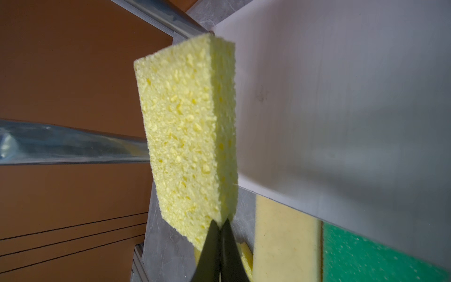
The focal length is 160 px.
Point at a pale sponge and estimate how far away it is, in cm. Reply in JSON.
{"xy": [185, 75], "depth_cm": 7.9}
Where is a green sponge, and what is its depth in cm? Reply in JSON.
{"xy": [356, 259], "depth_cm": 12.9}
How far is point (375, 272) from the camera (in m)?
0.121
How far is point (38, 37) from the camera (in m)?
0.367
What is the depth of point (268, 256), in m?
0.182
